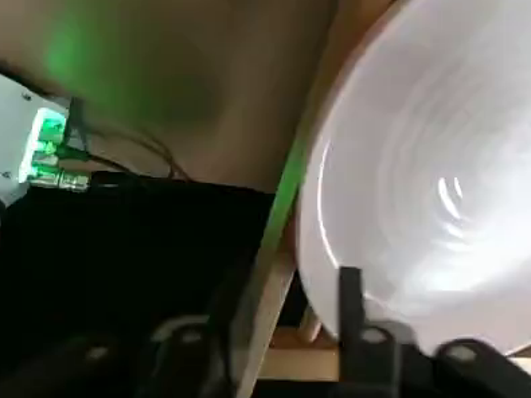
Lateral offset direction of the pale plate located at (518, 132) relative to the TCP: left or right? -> Pretty sure it's right.
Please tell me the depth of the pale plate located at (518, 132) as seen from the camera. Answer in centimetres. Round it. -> That's 22 cm.
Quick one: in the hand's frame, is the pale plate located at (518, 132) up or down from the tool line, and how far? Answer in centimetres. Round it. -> Go 4 cm up.
